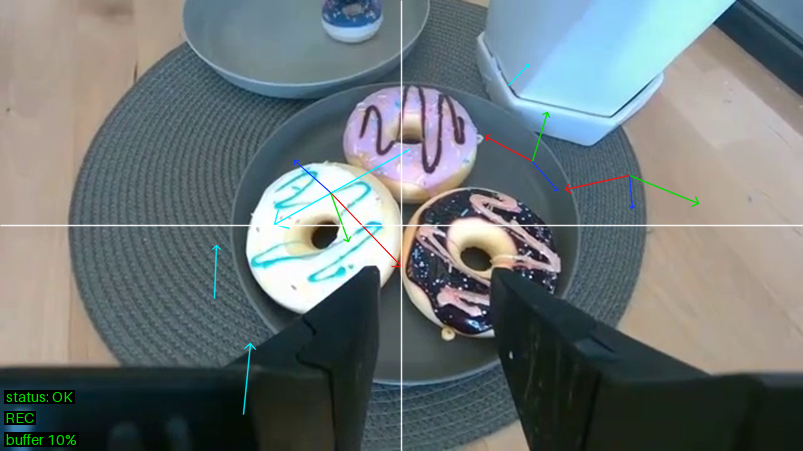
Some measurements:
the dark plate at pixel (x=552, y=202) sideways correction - Right 8.4 cm
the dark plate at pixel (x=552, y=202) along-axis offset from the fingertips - 14.9 cm
